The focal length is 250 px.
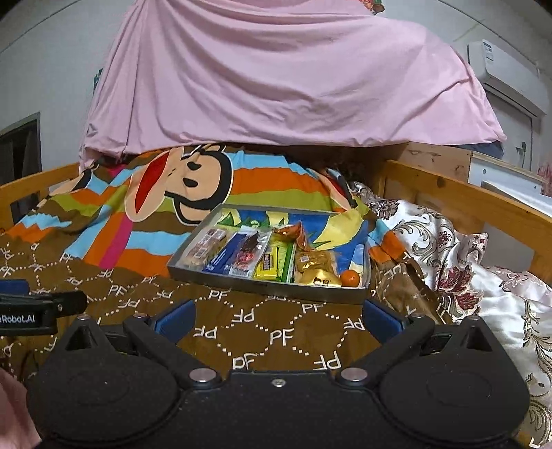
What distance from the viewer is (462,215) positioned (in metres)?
0.410

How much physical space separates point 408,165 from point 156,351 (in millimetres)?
709

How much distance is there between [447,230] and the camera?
1.230 ft

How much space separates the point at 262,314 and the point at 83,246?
0.405 metres

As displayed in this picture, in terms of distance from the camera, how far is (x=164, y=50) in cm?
77.1

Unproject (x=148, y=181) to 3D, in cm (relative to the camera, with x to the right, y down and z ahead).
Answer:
(-35.9, -15.5, 63.2)

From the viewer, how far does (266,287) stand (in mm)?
395

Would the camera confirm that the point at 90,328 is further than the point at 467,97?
No

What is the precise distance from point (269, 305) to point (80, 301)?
0.866 ft

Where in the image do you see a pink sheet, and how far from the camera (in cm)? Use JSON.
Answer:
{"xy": [276, 76], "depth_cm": 68.8}

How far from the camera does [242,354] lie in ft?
0.912

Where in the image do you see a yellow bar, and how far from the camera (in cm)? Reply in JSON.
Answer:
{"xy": [267, 264], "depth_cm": 45.4}

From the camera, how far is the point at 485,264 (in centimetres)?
32.0

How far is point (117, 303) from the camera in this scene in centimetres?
33.5

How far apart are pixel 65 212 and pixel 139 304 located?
1.375 feet

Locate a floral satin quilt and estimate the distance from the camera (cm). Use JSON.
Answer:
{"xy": [475, 269], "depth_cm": 25.3}

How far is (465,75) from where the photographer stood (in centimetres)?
57.5

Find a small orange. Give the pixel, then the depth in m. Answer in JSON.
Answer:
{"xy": [350, 277], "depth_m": 0.392}

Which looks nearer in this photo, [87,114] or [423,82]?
[423,82]

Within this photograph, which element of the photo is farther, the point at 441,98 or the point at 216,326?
the point at 441,98

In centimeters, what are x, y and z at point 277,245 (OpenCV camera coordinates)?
(-0.4, 1.4, 52.3)
